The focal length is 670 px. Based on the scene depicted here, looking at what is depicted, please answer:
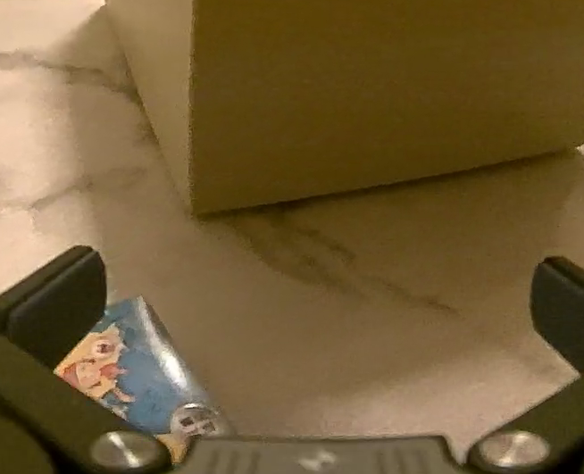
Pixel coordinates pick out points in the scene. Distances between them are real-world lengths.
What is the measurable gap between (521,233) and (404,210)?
0.054 m

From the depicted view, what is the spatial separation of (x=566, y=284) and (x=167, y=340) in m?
0.119

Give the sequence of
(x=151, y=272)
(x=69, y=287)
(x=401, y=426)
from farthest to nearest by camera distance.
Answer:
(x=151, y=272)
(x=401, y=426)
(x=69, y=287)

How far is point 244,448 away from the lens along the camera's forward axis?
2.67 inches

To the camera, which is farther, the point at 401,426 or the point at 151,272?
the point at 151,272

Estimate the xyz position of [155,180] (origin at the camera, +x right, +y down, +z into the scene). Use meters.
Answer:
(-0.062, -0.024, 0.298)

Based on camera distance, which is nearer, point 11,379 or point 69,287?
point 11,379

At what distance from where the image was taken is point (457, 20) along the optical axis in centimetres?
25.9

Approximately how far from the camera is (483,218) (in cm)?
29.8

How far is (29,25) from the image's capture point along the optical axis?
42.4 centimetres

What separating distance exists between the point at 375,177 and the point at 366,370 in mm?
106

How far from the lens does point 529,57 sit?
0.947ft

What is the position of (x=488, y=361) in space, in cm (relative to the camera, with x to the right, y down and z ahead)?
(6.9, 4.6, 22.8)

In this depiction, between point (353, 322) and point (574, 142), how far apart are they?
186mm

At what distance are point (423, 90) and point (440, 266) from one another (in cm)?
7.6

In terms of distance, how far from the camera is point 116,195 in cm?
28.5

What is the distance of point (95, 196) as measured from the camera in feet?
0.927

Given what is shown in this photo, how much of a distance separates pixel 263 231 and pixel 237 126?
0.155 feet

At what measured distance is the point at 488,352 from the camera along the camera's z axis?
23.1 centimetres

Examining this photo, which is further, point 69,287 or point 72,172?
point 72,172

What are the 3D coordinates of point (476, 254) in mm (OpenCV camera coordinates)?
(77, 9, 276)

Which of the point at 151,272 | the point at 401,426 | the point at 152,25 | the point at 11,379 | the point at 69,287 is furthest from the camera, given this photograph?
the point at 152,25

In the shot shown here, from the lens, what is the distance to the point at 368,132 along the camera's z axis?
281 millimetres
